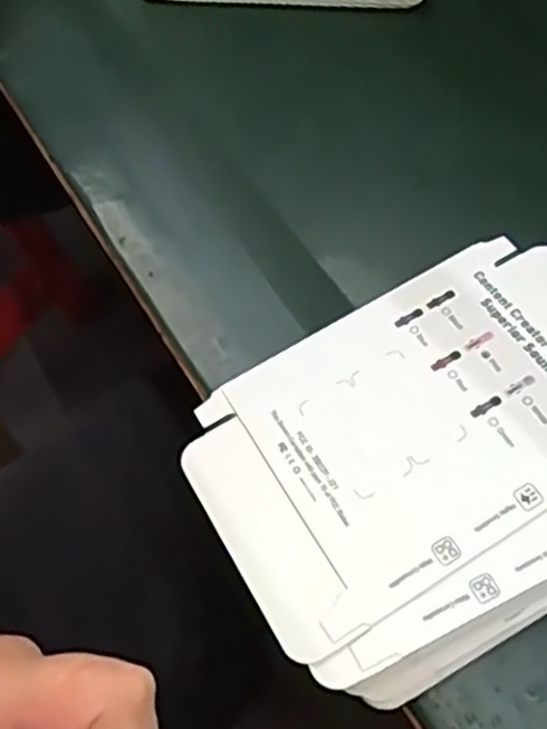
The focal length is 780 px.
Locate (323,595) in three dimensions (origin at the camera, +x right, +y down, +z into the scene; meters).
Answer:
(0.018, 0.084, 0.287)

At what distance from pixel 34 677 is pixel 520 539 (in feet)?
0.583

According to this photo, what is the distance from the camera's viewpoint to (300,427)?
32.4cm

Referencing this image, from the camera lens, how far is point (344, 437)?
31.9cm

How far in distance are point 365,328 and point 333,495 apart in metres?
0.079

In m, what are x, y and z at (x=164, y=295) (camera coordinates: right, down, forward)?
(-0.061, -0.039, 0.435)

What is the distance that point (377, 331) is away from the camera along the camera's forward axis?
343 millimetres

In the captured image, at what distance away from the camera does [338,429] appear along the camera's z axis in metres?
0.322

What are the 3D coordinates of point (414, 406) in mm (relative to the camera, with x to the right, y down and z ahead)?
(58, 17, 322)

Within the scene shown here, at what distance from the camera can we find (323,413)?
0.327 metres

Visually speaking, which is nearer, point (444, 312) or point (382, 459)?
point (382, 459)

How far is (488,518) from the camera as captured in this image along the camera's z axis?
0.968 ft

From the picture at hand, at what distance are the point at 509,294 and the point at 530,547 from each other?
11.4 cm

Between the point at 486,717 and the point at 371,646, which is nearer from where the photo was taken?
the point at 371,646

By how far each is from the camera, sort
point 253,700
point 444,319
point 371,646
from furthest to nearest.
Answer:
point 253,700
point 444,319
point 371,646

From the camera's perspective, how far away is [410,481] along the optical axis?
0.306m

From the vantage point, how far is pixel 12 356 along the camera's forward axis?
1.242 metres

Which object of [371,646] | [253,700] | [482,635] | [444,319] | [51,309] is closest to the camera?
[371,646]

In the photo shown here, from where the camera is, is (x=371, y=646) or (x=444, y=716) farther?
(x=444, y=716)

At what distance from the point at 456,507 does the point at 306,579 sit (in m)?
0.063

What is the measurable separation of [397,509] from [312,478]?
0.117 feet

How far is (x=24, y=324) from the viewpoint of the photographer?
1.213 m

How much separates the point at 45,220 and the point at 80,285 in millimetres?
130
